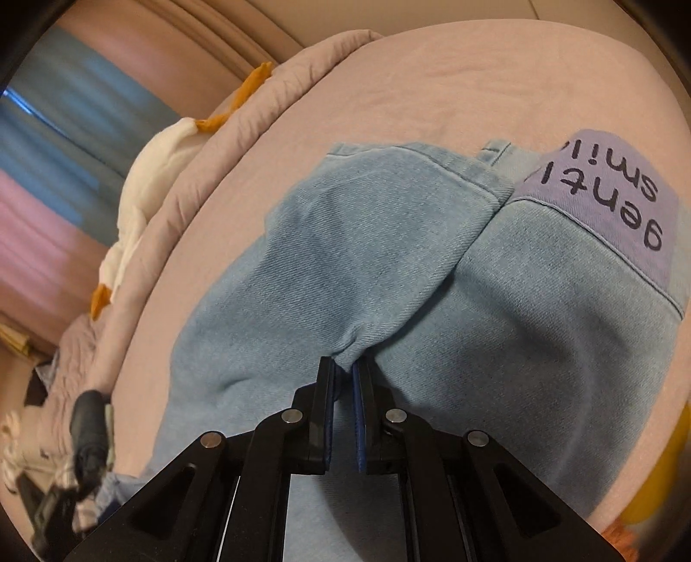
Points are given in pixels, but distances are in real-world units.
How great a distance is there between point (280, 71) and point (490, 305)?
0.673 m

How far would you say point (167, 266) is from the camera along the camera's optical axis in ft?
1.544

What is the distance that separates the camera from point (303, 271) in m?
0.127

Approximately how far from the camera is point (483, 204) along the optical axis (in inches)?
4.02

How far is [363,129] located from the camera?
220 millimetres

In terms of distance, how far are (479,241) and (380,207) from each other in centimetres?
4.9

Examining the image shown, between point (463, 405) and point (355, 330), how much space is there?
5.8 cm

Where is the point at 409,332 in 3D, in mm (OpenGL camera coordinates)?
(29, -16, -113)

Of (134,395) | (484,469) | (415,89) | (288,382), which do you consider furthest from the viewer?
(134,395)

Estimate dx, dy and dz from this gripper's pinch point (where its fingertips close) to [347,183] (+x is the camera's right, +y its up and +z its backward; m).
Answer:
(0.001, 0.095, -0.001)

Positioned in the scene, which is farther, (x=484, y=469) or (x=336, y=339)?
(x=336, y=339)

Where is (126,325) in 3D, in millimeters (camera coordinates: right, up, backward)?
(-513, -68, -472)

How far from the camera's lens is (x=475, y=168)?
11.3cm

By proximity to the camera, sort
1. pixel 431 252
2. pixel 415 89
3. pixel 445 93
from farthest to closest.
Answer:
pixel 415 89, pixel 445 93, pixel 431 252

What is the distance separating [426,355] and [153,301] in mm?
549

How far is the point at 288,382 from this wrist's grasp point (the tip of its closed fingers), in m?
0.033

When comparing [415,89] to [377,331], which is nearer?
[377,331]

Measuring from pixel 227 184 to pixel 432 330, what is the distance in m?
0.456

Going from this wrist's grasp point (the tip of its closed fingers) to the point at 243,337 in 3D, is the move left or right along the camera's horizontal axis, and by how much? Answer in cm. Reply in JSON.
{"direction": "left", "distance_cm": 5.8}

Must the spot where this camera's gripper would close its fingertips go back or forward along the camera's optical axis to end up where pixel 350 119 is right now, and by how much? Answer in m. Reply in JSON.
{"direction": "forward", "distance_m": 0.120}

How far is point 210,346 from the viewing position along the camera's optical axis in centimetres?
15.2

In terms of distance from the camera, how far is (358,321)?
0.401 feet

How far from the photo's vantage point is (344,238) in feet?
0.412

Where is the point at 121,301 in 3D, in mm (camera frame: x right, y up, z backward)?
(-524, -12, -467)

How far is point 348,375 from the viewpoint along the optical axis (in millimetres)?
118

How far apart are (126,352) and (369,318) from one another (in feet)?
2.245
